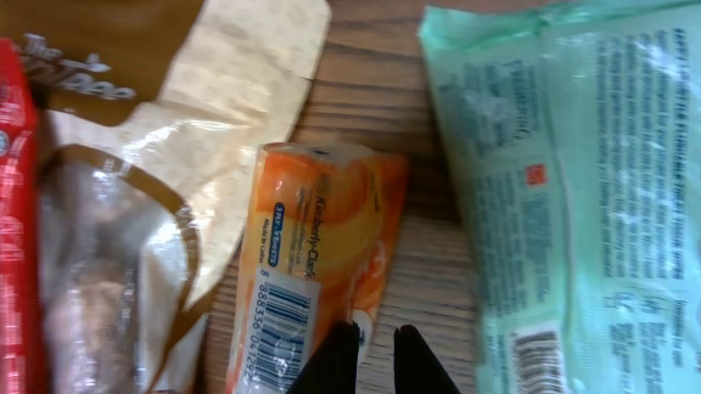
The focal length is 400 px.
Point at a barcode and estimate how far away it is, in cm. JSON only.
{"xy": [537, 354], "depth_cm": 11.4}
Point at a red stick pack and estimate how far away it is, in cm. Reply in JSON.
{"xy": [18, 347], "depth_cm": 12.5}
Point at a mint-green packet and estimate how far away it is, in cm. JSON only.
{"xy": [599, 90], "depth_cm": 9.3}
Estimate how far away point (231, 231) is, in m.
0.14
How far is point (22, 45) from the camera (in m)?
0.13
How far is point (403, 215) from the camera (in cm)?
13.5
